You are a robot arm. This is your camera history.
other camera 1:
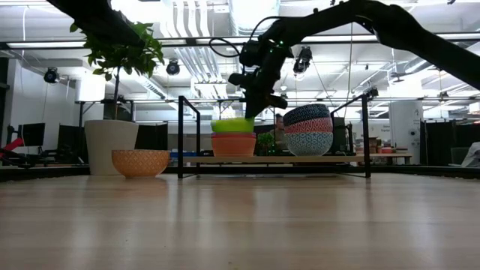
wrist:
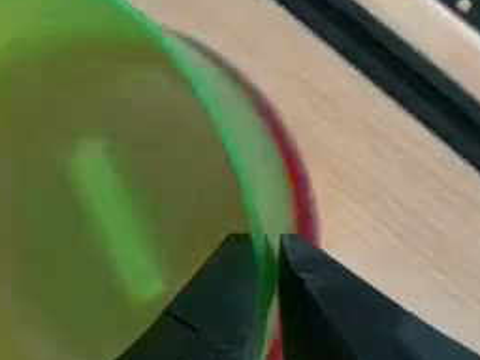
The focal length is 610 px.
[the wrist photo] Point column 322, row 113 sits 22.4 cm from the camera.
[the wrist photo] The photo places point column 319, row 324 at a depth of 7.9 cm.
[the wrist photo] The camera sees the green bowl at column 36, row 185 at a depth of 14.0 cm.
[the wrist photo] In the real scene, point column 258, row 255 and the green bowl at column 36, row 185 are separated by 6.7 cm, point to point.
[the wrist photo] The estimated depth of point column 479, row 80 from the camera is 22.9 cm.
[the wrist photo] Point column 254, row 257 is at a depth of 9.6 cm.
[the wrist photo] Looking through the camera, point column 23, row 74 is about 13.5 cm away.
